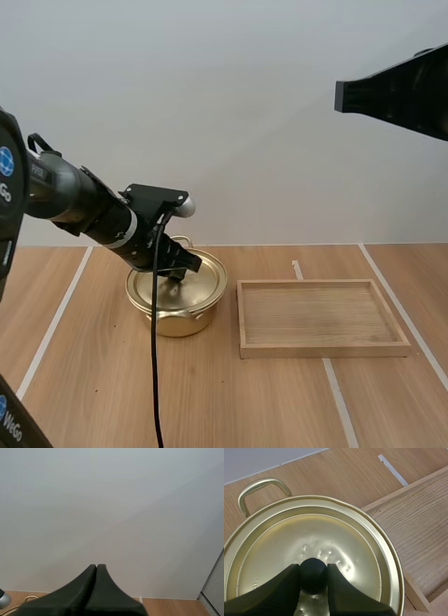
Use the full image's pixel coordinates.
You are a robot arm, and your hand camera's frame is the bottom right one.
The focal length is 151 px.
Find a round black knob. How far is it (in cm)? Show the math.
Position in the image: (313, 573)
Edge pixels: (312, 557), (315, 594)
Span in pixels = sqrt((315 - 312)^2 + (594 - 557)^2) = 37 px
Real span ≈ 2.8 cm
Depth = focal length * real span / span in pixels = 151 * 2.8 / 37 = 11.4 cm
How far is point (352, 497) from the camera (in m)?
0.26
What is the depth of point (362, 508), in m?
0.22
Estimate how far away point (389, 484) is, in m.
0.28
